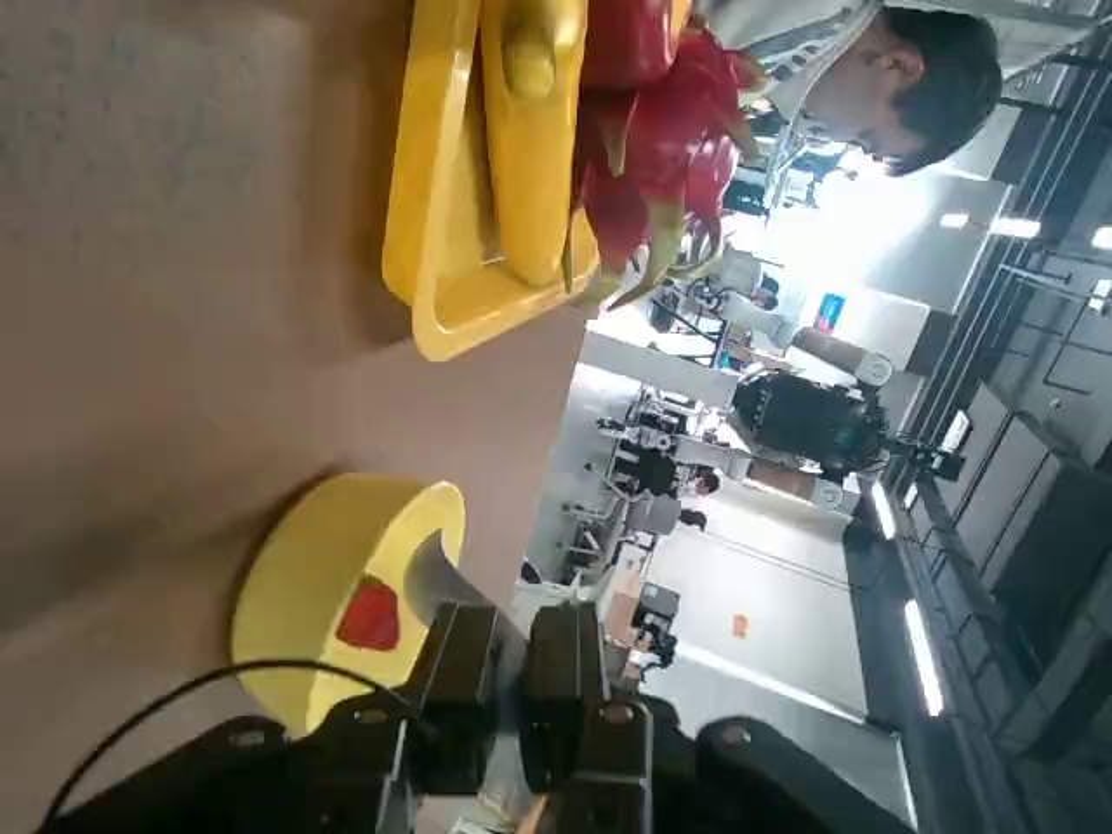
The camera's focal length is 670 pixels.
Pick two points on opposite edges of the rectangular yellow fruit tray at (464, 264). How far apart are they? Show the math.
Real span: about 12.4 cm
Edge pixels: (407, 59), (492, 337)
Apparent span = sqrt((492 - 407)^2 + (337 - 59)^2) = 291 px
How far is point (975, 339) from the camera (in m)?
6.030
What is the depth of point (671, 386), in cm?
233.0
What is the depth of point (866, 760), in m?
5.370
